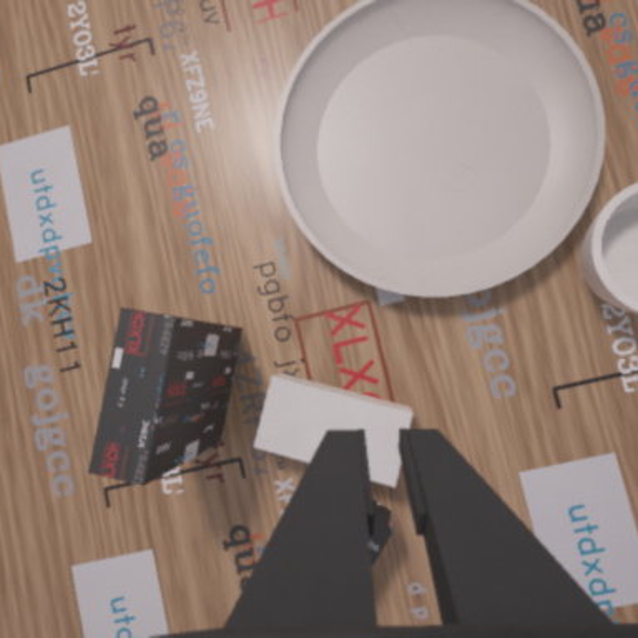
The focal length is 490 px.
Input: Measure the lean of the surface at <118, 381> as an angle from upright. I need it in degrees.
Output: ~90°
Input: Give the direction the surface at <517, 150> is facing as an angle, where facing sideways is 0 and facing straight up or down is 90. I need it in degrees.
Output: ~90°
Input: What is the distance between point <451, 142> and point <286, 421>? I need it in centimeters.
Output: ~21 cm
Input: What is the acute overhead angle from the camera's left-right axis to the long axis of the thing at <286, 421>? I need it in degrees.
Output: ~14°
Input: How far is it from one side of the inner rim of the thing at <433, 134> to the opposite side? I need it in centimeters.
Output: ~20 cm
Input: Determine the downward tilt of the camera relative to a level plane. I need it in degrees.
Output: ~81°
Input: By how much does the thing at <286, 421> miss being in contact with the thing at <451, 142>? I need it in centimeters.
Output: ~7 cm
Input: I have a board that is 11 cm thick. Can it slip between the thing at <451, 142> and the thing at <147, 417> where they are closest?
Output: no
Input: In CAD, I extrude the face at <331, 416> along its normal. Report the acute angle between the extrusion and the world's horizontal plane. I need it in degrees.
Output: ~90°
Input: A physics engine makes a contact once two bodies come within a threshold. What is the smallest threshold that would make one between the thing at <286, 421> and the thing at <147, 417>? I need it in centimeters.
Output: ~3 cm
